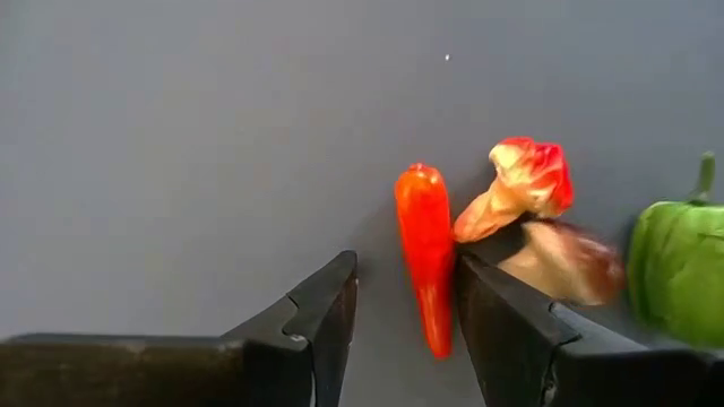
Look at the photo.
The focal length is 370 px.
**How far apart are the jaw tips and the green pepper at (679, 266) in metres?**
0.07m.

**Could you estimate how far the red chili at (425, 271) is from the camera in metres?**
0.10m.

